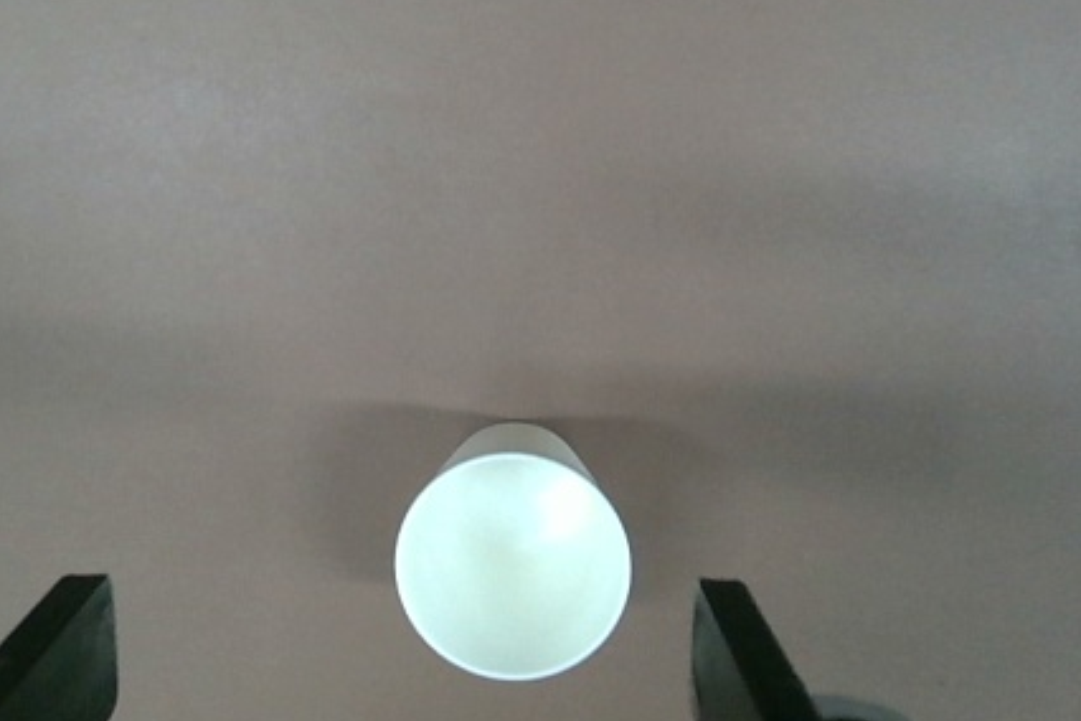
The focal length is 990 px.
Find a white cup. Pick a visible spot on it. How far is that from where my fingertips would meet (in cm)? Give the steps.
Where the fingertips would meet: at (403, 631), depth ≈ 16.4 cm
White cup: at (475, 602), depth ≈ 35.5 cm
Forward = object depth - fingertip depth = 35.5 - 16.4 = 19.1 cm
Right of the fingertips ≈ 1.4 cm
Down from the fingertips ≈ 6.2 cm
Total distance = √(forward² + right² + down²) = √(19.1² + 1.4² + 6.2²) = 20.1 cm
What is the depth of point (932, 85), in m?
0.380
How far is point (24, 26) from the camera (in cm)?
40.1
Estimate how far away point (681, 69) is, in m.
0.386
